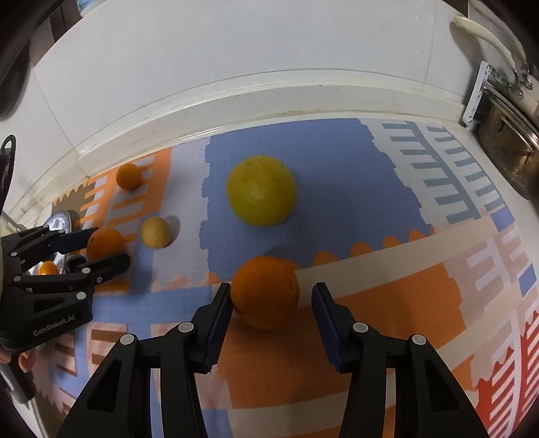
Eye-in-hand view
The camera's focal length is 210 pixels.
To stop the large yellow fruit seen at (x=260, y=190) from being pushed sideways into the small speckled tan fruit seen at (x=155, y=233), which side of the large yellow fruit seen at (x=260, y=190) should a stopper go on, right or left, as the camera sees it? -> left
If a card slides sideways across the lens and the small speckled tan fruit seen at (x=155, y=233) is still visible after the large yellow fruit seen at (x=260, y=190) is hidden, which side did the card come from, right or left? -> right
